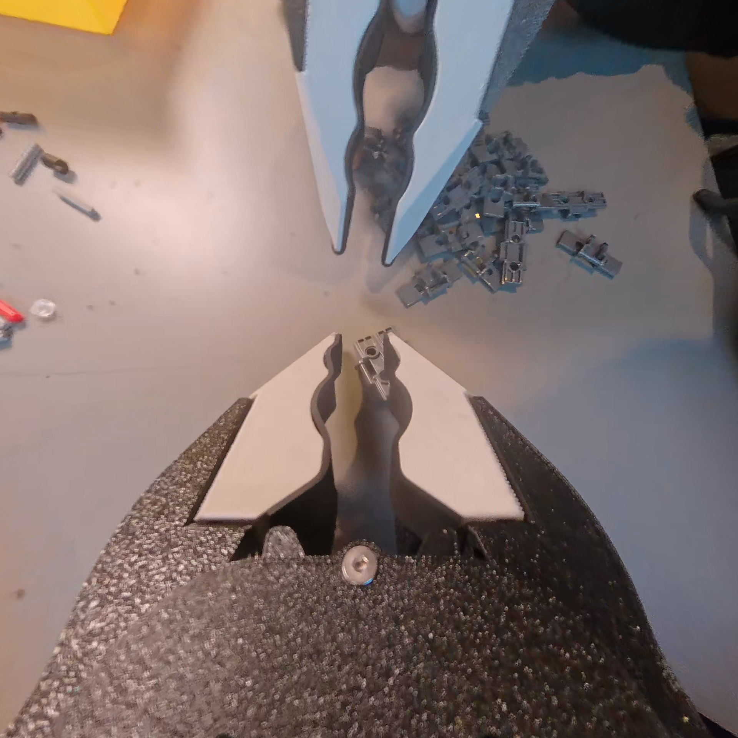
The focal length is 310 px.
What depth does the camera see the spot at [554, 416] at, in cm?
16.0 cm

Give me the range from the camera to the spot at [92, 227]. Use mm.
162 mm

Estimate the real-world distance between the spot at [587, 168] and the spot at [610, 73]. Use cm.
9.2 cm

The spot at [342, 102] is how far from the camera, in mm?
116 mm

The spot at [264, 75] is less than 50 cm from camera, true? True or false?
true

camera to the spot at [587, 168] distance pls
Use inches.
7.9 in

